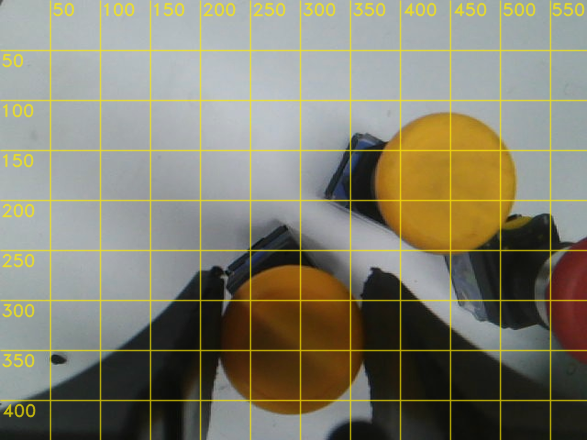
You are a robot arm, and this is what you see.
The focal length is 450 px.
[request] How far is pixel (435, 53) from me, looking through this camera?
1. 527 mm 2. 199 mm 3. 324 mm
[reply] 2
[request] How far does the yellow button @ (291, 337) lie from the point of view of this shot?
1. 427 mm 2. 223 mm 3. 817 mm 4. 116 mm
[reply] 4
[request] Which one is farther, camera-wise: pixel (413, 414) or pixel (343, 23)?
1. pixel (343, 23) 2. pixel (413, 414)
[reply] 1
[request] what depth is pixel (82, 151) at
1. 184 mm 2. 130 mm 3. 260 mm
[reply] 1
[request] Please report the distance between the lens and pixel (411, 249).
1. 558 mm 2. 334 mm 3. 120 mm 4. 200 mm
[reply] 4
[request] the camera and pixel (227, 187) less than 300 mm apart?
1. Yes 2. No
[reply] 1
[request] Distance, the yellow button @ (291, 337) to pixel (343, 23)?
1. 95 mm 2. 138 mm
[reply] 2
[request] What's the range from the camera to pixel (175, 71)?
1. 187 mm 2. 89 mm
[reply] 1
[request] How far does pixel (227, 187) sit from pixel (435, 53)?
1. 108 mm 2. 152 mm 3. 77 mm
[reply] 1
